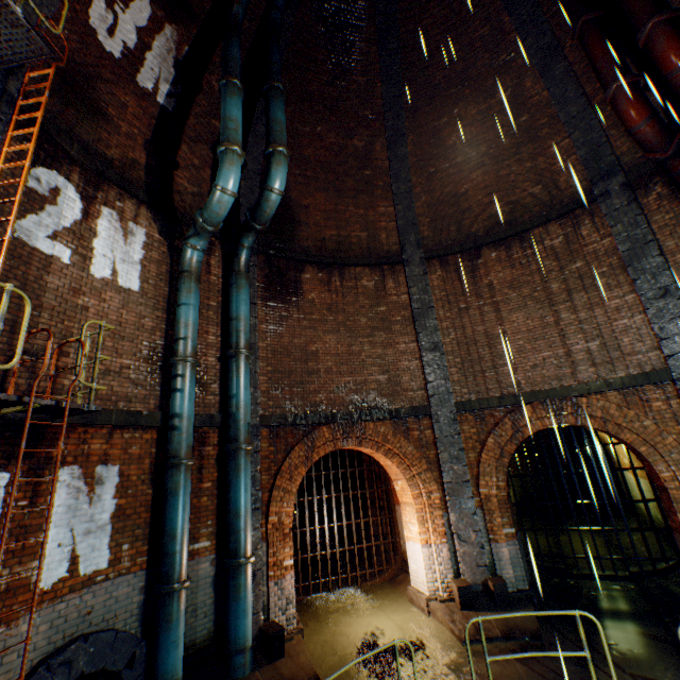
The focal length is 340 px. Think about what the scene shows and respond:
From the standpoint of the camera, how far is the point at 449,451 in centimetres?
916

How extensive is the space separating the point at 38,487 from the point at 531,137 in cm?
1425

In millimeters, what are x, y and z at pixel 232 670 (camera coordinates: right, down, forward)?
(-1911, 5863, 6023)

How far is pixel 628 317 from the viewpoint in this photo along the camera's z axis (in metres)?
8.34

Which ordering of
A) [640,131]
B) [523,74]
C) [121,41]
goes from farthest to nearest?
[523,74]
[121,41]
[640,131]

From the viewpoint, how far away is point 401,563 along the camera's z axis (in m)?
10.9

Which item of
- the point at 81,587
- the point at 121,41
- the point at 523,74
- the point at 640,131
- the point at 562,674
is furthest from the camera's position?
the point at 523,74

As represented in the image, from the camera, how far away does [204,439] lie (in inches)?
292

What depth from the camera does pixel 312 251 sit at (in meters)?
11.0

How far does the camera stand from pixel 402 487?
945cm

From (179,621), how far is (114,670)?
0.95 meters

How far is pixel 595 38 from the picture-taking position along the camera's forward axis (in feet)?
23.9

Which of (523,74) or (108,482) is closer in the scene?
(108,482)

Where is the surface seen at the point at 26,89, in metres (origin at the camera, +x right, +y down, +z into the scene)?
(-4.84, -3.86, 5.25)

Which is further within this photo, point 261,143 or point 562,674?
point 261,143

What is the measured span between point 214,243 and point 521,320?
29.1 feet

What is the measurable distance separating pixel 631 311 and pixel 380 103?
9.73 meters

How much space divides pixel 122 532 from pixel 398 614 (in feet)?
22.4

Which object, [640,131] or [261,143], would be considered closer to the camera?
[640,131]

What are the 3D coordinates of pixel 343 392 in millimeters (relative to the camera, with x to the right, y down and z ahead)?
(106, 1494, 9656)

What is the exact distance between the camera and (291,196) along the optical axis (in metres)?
11.1

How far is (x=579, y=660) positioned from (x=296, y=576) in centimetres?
929

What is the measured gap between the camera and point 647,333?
8031 mm
